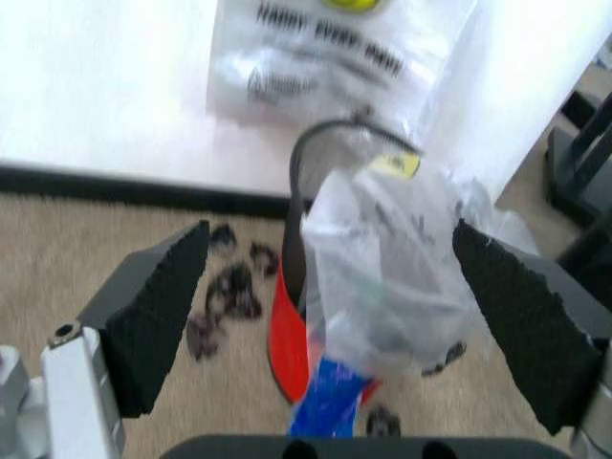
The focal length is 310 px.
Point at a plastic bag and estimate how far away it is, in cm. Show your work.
Location: (309, 61)
Edge pixels: (210, 69), (444, 69)
Apparent size = 444 - 210 = 234 px
True size: about 30.4 cm
Depth = focal length * true size / apparent size = 310 * 30.4 / 234 = 40.3 cm
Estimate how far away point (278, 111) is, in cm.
43.6
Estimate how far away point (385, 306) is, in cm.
26.8
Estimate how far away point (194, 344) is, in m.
0.470
